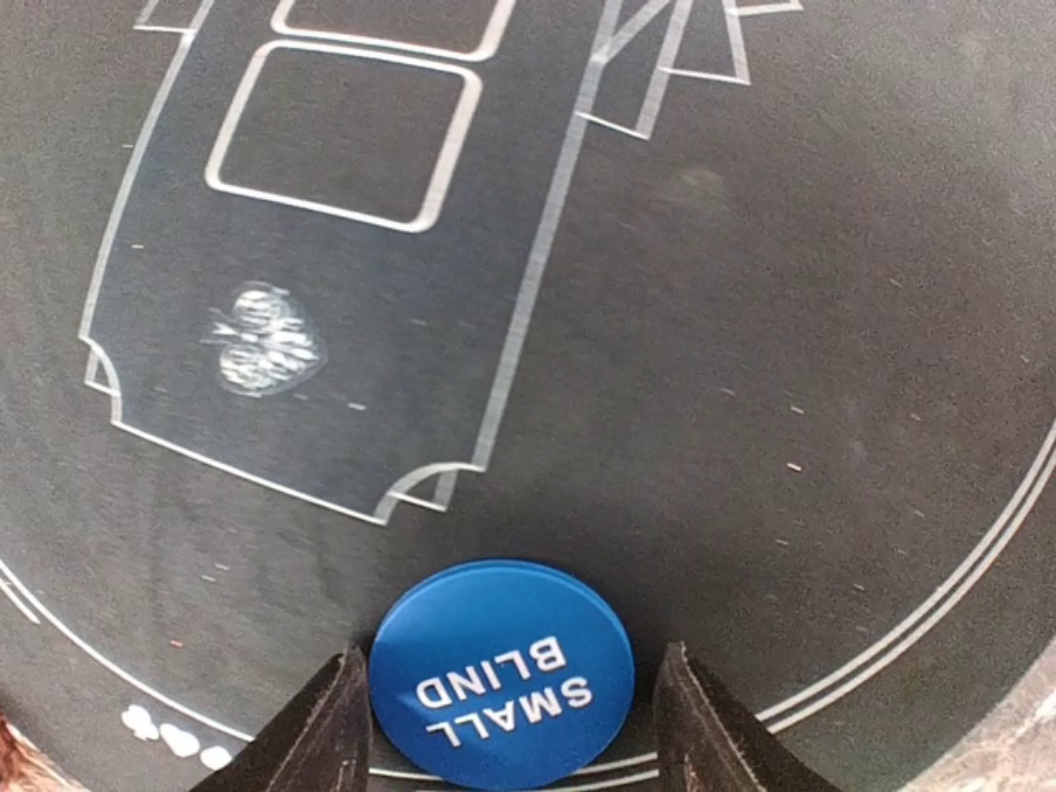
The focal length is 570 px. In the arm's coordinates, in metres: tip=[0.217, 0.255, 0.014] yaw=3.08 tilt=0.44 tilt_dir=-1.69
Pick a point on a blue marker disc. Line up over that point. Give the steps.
Blue marker disc: pixel (504, 664)
Going straight down, the gripper lands at: (515, 684)
Gap right in the image ≈ -0.002 m
Gap up in the image ≈ 0.007 m
Image right, in the arm's axes = (cos(yaw), sin(yaw)) = (cos(3.08), sin(3.08)) = (-0.998, 0.062)
Image up, in the arm's axes = (-sin(yaw), cos(yaw)) = (-0.062, -0.998)
Move = gap right × image right + gap up × image up = -0.002 × (-0.998, 0.062) + 0.007 × (-0.062, -0.998) = (0.002, -0.007) m
Target = tip + move = (0.217, 0.255) + (0.002, -0.007) = (0.219, 0.248) m
Length of the move = √(0.002² + (-0.007)²) = 0.007 m
Lined up before the move (within 0.02 m)? 0.007 < 0.02, so yes
